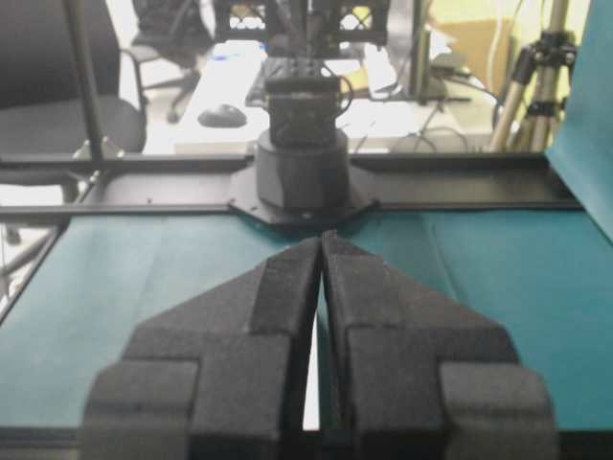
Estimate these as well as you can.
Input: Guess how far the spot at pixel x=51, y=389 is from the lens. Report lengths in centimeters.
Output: 46
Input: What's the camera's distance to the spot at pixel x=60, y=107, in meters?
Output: 1.62
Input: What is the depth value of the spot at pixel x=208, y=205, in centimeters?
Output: 70
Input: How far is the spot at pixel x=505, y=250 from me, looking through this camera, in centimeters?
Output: 61
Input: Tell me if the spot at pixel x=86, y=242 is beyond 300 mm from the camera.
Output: yes
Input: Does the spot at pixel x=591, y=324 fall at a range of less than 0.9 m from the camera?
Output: yes
